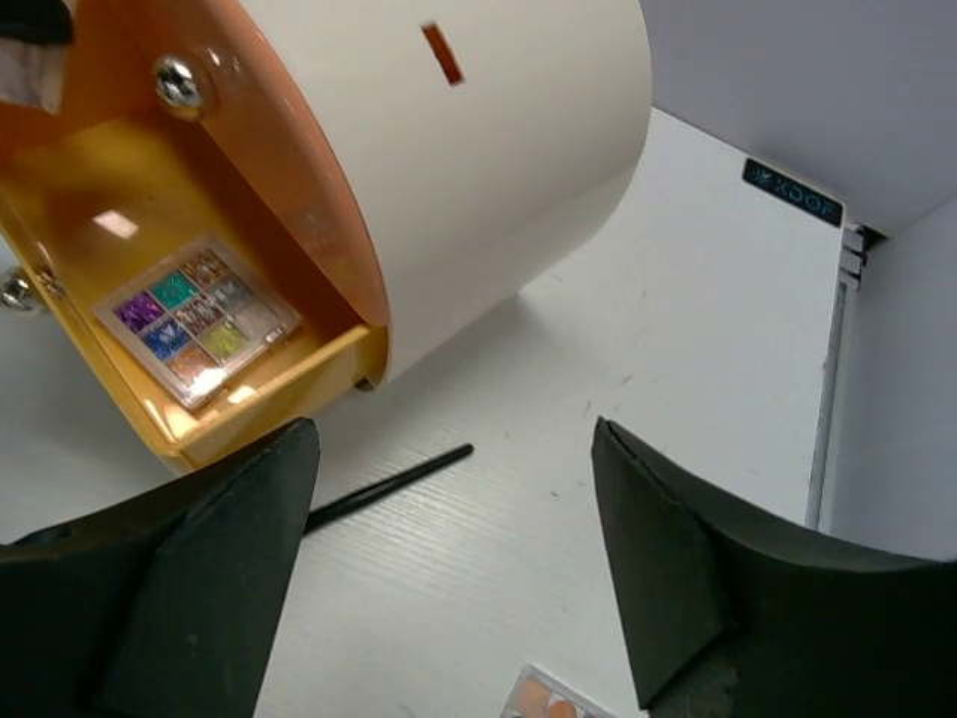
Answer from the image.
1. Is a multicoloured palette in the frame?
yes
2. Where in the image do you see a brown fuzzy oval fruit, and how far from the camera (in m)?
not visible
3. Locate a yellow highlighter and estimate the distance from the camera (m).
no yellow highlighter in this image
